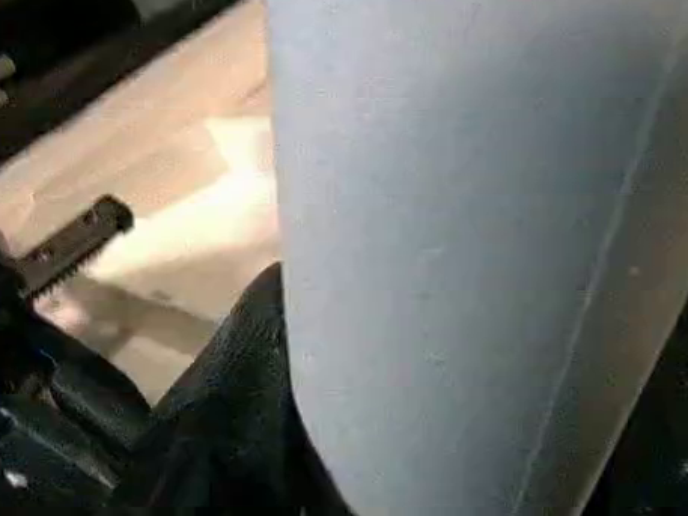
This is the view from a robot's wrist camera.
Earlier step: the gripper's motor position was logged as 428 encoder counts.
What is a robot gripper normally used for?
It is used for grasping and holding objects.
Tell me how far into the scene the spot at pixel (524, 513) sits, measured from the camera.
Estimated at 2.6 in.
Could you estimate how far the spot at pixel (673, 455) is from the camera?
About 2.4 in from the camera.
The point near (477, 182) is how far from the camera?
Around 1.8 in.
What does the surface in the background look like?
Pale tan, with bright light patches
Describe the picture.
A large, smooth grey piece with a rounded end fills much of the close-up view, with black gripper parts and a dark toothed bar in front of a pale tan surface.
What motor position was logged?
The logged motor position was 428 encoder counts.
